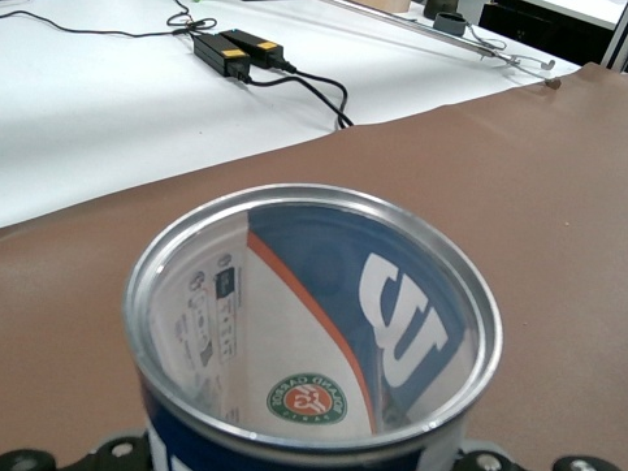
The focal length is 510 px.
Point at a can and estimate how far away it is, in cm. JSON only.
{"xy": [315, 348], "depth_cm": 16.7}
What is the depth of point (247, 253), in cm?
15.0
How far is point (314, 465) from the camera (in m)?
0.086
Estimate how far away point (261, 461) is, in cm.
8.6
